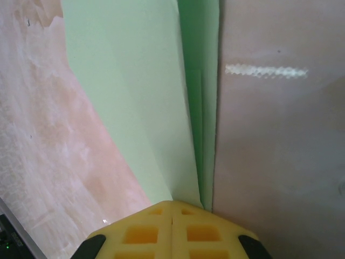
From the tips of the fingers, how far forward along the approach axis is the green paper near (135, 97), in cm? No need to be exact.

2 cm

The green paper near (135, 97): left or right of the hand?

left

